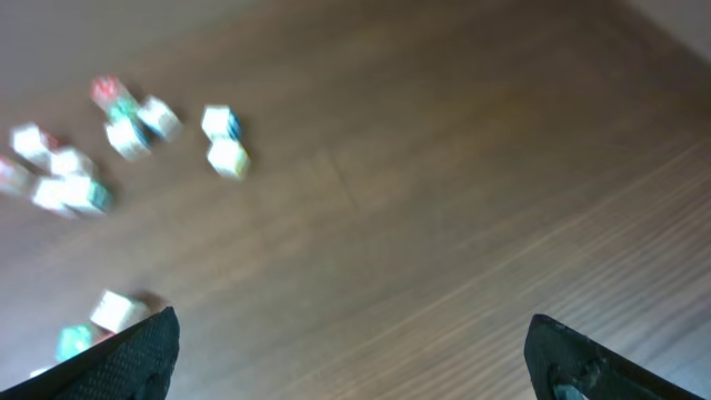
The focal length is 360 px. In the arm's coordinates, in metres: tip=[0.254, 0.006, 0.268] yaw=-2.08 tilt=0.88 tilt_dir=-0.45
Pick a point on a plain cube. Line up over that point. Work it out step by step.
Plain cube: at (220, 123)
Going straight down, the gripper lands at: (374, 362)
Offset right in the picture ~ -0.179 m
Offset up in the picture ~ 0.259 m
Picture right, in the arm's axes = (cos(yaw), sin(yaw)) = (cos(-2.08), sin(-2.08)) = (-0.487, -0.873)
Picture up, in the arm's axes = (-sin(yaw), cos(yaw)) = (0.873, -0.487)
Move = offset right * picture right + offset up * picture up = -0.179 * (-0.487, -0.873) + 0.259 * (0.873, -0.487) = (0.313, 0.030) m
Goal = tip + move = (0.254, 0.006) + (0.313, 0.030) = (0.567, 0.036) m
Length of the move = sqrt(0.313**2 + 0.030**2) = 0.314 m
Lined up to begin with (within 0.02 m)? 0.314 >= 0.02, so no
